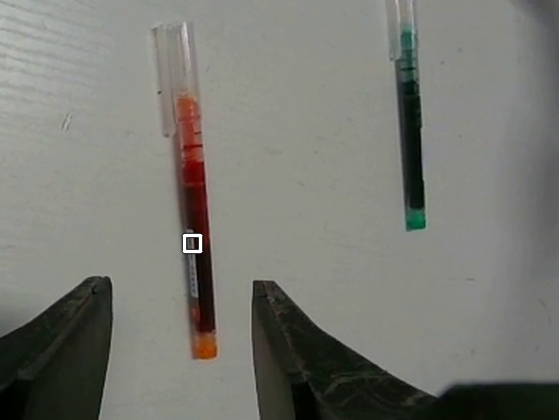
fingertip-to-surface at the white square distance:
0.101 meters
